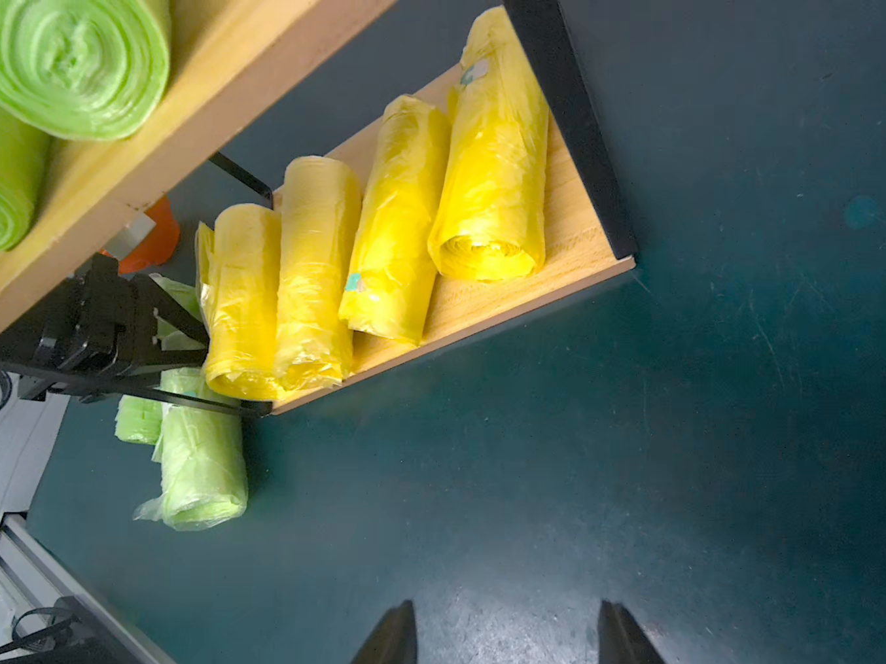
- Would the lens need a shorter focus distance for the yellow roll at x=485, y=243 than for the green roll at x=71, y=61?
- no
- If a depth map placed the yellow roll at x=485, y=243 at the distance where the green roll at x=71, y=61 really is, would the mapped distance for the yellow roll at x=485, y=243 be too high or too low?
- too low
- If a cursor that belongs on the yellow roll at x=485, y=243 sat on the green roll at x=71, y=61 instead, which way would it be off, left or right?
- left
- With columns numbered from the left edge, is the column shift that would bring the green roll at x=71, y=61 to the centre positive or negative?
- positive
